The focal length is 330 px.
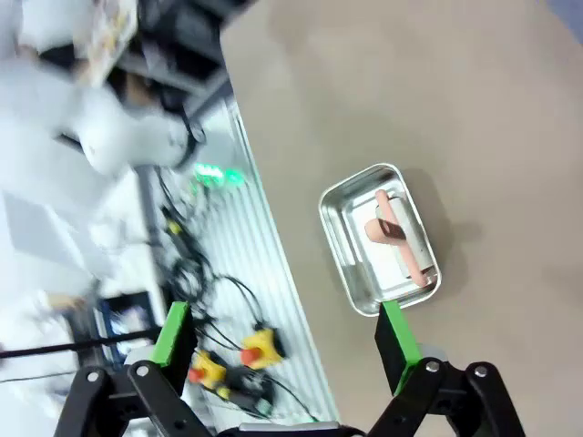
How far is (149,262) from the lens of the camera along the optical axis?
1.01 meters

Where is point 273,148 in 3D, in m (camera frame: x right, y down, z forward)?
(-0.035, -0.137, 0.588)

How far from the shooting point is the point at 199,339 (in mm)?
892

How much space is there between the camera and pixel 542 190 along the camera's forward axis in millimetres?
338

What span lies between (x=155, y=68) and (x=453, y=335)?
6.595 ft

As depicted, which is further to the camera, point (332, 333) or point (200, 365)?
point (200, 365)

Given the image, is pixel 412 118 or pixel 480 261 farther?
pixel 412 118

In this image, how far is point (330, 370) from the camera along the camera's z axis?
503mm

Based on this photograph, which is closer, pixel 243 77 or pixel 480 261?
pixel 480 261

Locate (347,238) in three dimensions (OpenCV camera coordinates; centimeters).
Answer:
(8.2, 2.2, 48.8)

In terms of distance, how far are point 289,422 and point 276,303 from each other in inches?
12.17

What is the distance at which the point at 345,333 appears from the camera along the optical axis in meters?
0.49

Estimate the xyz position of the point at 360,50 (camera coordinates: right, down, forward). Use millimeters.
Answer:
(113, -292, 494)

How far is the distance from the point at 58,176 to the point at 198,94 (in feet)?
4.11

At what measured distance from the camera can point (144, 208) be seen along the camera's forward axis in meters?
1.06

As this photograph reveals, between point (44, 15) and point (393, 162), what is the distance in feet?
12.03

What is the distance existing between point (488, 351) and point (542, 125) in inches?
12.31

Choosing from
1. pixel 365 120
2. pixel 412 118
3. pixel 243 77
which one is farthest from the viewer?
pixel 243 77

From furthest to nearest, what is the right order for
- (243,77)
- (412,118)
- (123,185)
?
(123,185) → (243,77) → (412,118)

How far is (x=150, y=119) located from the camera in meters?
0.65

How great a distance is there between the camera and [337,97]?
1.696ft

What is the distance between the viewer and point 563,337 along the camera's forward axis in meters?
0.30

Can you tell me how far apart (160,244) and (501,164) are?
0.97 m
